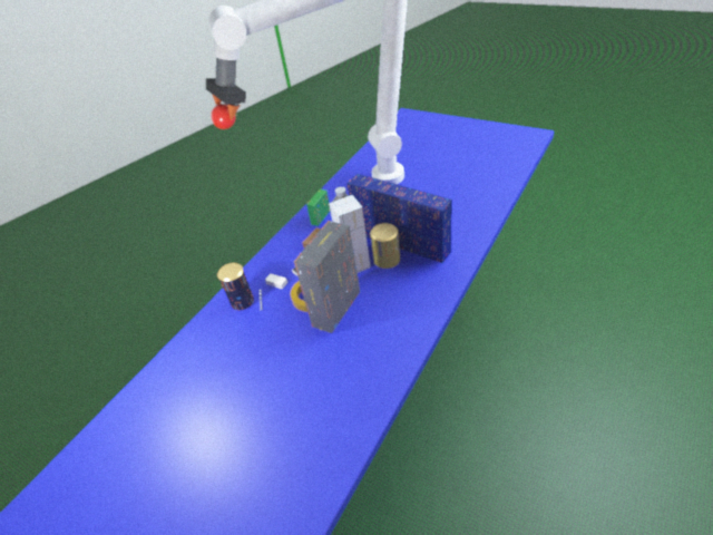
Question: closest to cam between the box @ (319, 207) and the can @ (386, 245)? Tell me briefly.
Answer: The can, I think.

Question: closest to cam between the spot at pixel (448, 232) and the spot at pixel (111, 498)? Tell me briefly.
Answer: The spot at pixel (111, 498), I think.

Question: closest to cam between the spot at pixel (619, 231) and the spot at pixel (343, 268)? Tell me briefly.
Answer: The spot at pixel (343, 268), I think.

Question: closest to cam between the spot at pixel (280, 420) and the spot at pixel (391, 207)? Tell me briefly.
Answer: The spot at pixel (280, 420), I think.

